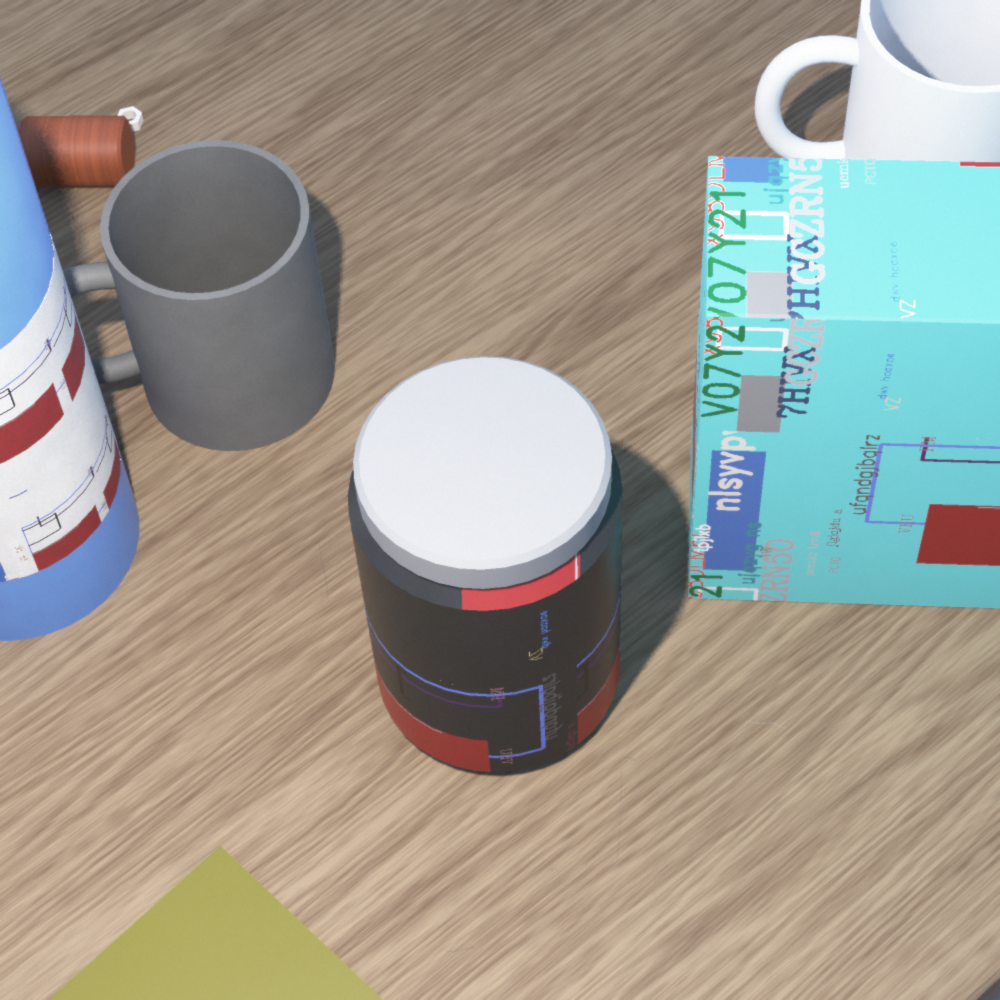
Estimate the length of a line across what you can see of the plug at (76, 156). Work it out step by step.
Physical size ≈ 2.8 cm
Endpoints: (76, 116), (76, 186)
Apparent size = 186 - 116 = 70 px
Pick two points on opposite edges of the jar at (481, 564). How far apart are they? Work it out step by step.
Physical size ≈ 8.3 cm
Endpoints: (357, 564), (620, 564)
Apparent size = 620 - 357 = 263 px
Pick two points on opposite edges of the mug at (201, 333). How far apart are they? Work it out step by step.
Physical size ≈ 11.5 cm
Endpoints: (171, 148), (221, 450)
Apparent size = √((221 - 171)² + (450 - 148)²) = 306 px
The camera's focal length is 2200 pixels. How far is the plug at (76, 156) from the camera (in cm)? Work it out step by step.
Distance from the camera = focal length × physical size / apparent size = 2200 × 2.8 / 70 = 88.0 cm
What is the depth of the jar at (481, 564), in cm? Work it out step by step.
Distance from the camera = focal length × physical size / apparent size = 2200 × 8.3 / 263 = 69.4 cm
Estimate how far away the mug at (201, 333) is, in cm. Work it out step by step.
Distance from the camera = focal length × physical size / apparent size = 2200 × 11.5 / 306 = 82.7 cm
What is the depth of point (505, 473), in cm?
66.5
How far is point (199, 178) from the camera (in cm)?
81.5
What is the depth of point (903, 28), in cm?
86.6
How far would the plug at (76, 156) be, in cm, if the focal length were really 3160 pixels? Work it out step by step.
Distance from the camera = focal length × physical size / apparent size = 3160 × 2.8 / 70 = 126.4 cm
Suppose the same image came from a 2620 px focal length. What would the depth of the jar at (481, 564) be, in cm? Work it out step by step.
Distance from the camera = focal length × physical size / apparent size = 2620 × 8.3 / 263 = 82.7 cm
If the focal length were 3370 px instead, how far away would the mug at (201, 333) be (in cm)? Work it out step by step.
Distance from the camera = focal length × physical size / apparent size = 3370 × 11.5 / 306 = 126.7 cm
